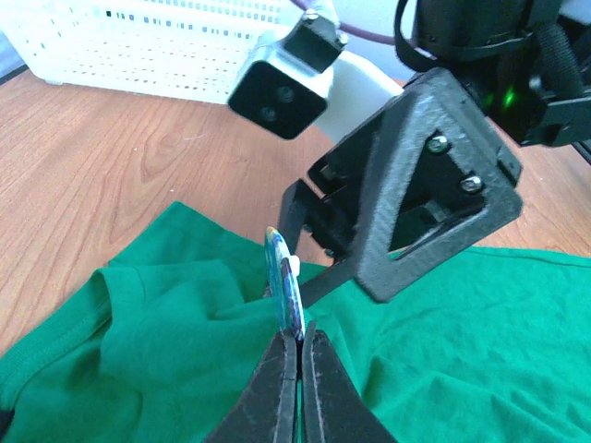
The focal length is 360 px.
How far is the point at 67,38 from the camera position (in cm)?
33.3

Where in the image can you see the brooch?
(284, 287)

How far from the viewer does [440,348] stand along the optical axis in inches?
9.22

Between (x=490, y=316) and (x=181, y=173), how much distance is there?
10.74 inches

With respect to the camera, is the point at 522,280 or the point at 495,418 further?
the point at 522,280

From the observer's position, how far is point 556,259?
31.3 cm

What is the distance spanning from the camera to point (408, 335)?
0.24 metres

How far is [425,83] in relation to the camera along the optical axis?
134 millimetres

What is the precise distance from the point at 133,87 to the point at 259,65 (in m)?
0.29

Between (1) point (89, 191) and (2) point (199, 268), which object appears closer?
(2) point (199, 268)

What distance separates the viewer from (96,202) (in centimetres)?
27.8

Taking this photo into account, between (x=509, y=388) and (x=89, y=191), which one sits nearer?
(x=509, y=388)

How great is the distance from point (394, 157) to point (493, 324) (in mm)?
191

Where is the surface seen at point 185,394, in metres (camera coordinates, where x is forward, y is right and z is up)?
(0.182, -0.054, -0.087)

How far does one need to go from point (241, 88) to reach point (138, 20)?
22.4cm

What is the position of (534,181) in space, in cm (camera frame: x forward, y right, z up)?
(41.4, 28.0, 4.8)

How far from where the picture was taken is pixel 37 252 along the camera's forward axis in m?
0.24

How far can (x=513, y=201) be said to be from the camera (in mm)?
141
